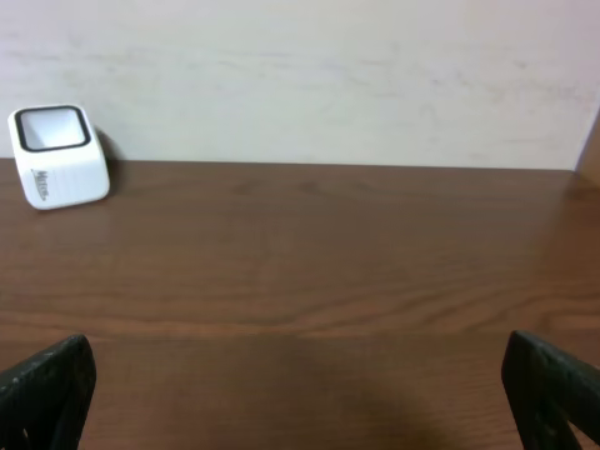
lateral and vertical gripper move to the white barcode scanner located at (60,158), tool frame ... left: 26 centimetres, down: 5 centimetres
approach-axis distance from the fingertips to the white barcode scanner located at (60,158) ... 36 centimetres
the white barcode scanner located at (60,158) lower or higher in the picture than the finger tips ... higher
